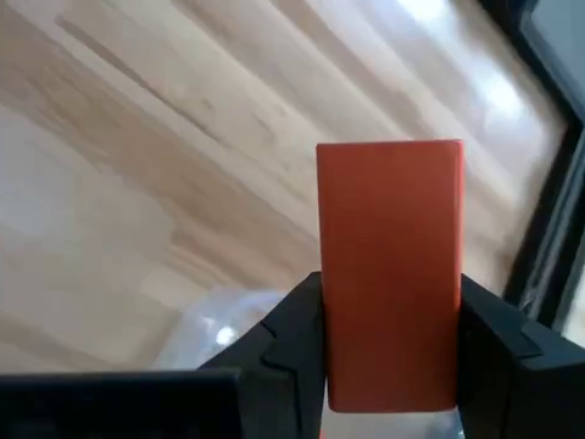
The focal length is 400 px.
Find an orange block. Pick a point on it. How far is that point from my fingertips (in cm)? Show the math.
Where the fingertips would meet: pixel (383, 288), depth: about 10.9 cm
Orange block: pixel (389, 182), depth: about 7.7 cm
Forward = object depth - fingertip depth = 7.7 - 10.9 = -3.2 cm
Right of the fingertips: about -0.2 cm
Down from the fingertips: about -2.6 cm
Total distance = sqrt(forward^2 + right^2 + down^2) = sqrt((-3.2)^2 + (-0.2)^2 + (-2.6)^2) = 4.1 cm
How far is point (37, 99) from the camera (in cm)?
18.0
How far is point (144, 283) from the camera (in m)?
0.20
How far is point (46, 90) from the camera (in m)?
0.18
